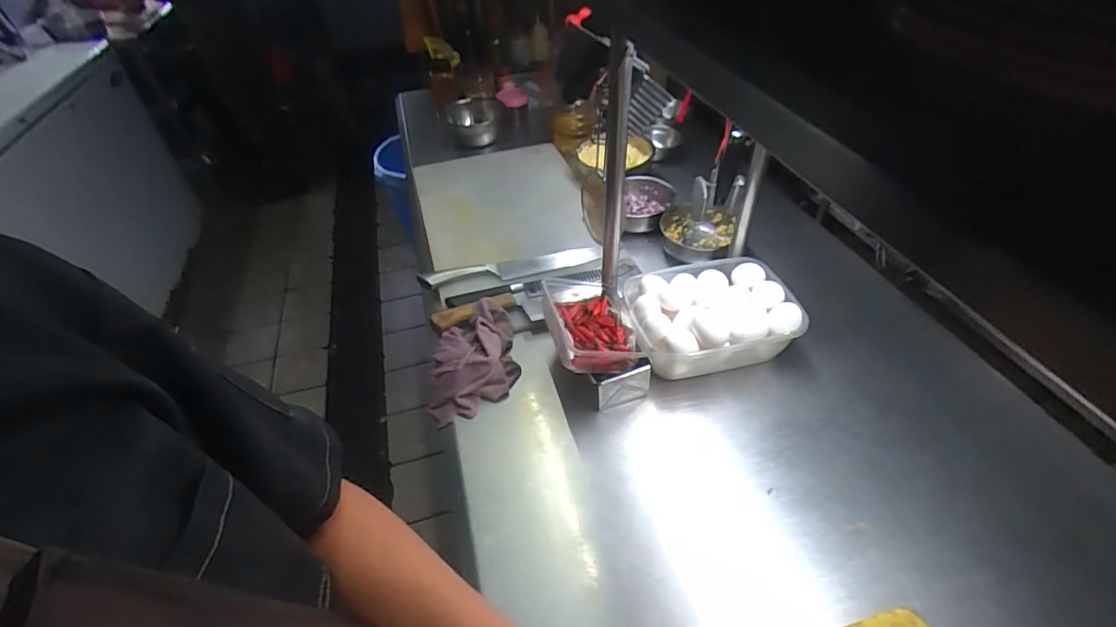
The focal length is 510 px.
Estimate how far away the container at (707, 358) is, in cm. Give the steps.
Opposite edges: (643, 349), (806, 313)
Actual span across the line of sight: about 24.9 cm
Span in the image = sqrt((806 - 643)^2 + (349 - 313)^2) = 167 px
Distance from the camera = focal length * actual span / span in the image = 510 * 24.9 / 167 = 76.0 cm
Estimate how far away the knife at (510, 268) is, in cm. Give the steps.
Opposite edges: (422, 284), (601, 254)
Actual span across the line of sight: about 32.4 cm
Span in the image = sqrt((601 - 422)^2 + (284 - 254)^2) = 181 px
Distance from the camera = focal length * actual span / span in the image = 510 * 32.4 / 181 = 91.3 cm
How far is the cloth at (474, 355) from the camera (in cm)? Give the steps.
Opposite edges: (474, 303), (474, 417)
Actual span across the line of sight: about 16.9 cm
Span in the image = 417 - 303 = 114 px
Distance from the camera = focal length * actual span / span in the image = 510 * 16.9 / 114 = 75.6 cm
